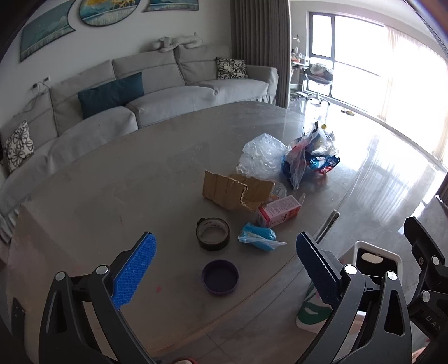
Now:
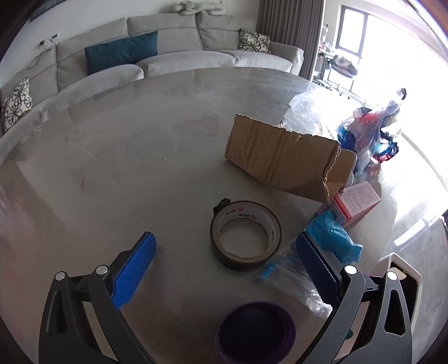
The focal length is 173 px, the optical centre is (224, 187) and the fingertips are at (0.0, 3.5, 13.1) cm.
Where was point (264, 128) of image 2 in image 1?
[219, 178]
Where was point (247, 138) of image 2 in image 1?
[211, 184]
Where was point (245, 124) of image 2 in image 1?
[209, 177]
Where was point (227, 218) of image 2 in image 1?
[204, 227]
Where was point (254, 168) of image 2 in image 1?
[217, 200]
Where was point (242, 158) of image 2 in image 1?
[211, 195]
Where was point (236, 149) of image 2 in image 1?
[207, 191]
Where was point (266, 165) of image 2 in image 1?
[222, 198]
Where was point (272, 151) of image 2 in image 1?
[224, 190]
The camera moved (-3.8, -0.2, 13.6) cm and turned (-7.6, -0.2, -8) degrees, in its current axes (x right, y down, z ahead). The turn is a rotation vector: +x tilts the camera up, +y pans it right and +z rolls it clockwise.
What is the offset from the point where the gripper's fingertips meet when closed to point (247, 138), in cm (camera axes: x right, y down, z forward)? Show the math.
Same point in image 1: (211, 184)
Lens distortion: small
Without the rotation = (211, 184) rotated by (7.6, 0.2, 8) degrees = (214, 159)
Disparity in x = 214 − 247 = -33 px
Pixels from centre = 214 − 224 = -10 px
Depth = (focal length × move right − pixels from centre × move ahead) / disparity = (173 × (-3.8) − (-10) × 13.6) / (-33) = (-657.4 − (-136)) / (-33) = -521.4 / (-33) = 15.8 cm
Right of the camera ≈ 2.2 cm
Down from the camera ≈ -4.7 cm
From the fingertips = (right, down, depth) − fingertips = (2.2, -4.7, 15.8) − (0.0, 3.5, 13.1) = (2.2, -8.2, 2.7) cm
If I closed now, would that point be between the fingertips? no
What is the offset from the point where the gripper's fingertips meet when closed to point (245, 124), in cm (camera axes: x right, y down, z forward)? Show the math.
Same point in image 1: (209, 177)
Lens distortion: small
Without the rotation = (209, 177) rotated by (7.6, 0.2, 8) degrees = (213, 152)
Disparity in x = 213 − 245 = -32 px
Pixels from centre = 213 − 224 = -11 px
Depth = (focal length × move right − pixels from centre × move ahead) / disparity = (173 × (-3.8) − (-11) × 13.6) / (-32) = (-657.4 − (-149.6)) / (-32) = -507.8 / (-32) = 15.9 cm
Right of the camera ≈ 2.0 cm
Down from the camera ≈ -6.1 cm
From the fingertips = (right, down, depth) − fingertips = (2.0, -6.1, 15.9) − (0.0, 3.5, 13.1) = (2.0, -9.6, 2.8) cm
If I closed now, would that point be between the fingertips? no
